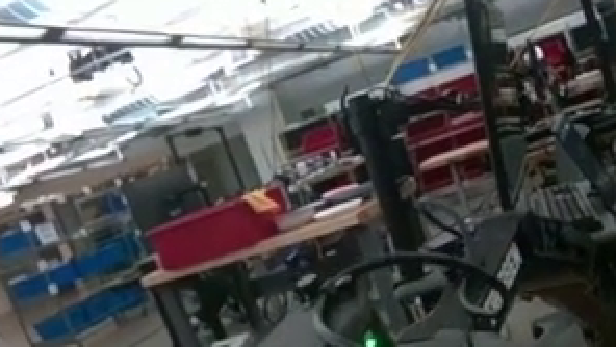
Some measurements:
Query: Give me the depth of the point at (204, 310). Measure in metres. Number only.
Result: 4.27
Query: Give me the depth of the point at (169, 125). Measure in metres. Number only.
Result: 5.40
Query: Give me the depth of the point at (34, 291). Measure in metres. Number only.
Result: 5.55
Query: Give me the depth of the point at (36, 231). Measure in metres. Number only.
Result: 5.50
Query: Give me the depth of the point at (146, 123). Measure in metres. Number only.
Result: 5.38
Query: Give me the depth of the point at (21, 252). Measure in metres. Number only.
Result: 5.52
